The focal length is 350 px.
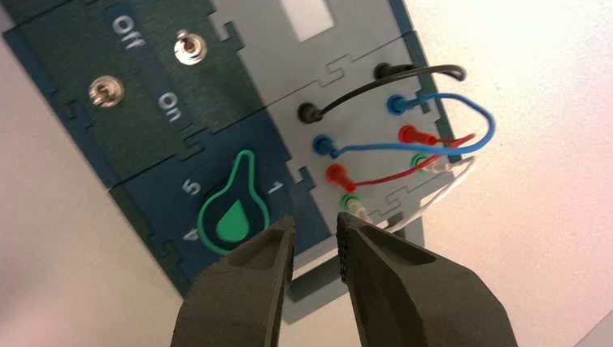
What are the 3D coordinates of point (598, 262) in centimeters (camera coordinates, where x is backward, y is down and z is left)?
(-40.8, 10.3, -33.7)

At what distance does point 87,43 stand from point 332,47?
139mm

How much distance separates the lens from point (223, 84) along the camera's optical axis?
0.202 m

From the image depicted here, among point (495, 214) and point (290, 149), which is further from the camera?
point (495, 214)

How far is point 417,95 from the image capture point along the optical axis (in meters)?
0.229

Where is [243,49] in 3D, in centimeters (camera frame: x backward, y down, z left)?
(-20.0, -7.3, 3.7)

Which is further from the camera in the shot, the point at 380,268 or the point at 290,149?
the point at 290,149

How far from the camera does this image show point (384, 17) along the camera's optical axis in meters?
0.214

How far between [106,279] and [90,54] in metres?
0.203

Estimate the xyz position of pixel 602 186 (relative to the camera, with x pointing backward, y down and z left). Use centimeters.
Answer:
(-38.6, 1.4, -32.4)

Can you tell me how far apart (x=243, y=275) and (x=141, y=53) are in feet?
0.525

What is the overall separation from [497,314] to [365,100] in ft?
0.549

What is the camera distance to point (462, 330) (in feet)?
0.236

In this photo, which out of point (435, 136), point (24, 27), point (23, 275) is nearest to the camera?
point (24, 27)

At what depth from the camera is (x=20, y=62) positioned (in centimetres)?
17.9

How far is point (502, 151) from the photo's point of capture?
350 mm

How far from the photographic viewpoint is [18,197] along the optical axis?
0.269m

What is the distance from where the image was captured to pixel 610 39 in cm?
34.9

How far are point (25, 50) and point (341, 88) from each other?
0.178 meters

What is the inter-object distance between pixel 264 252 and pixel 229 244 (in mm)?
112

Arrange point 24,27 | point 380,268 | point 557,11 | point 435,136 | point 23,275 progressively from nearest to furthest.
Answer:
point 380,268
point 24,27
point 435,136
point 23,275
point 557,11

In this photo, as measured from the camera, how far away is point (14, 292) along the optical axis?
0.284 m

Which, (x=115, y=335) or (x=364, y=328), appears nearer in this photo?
(x=364, y=328)
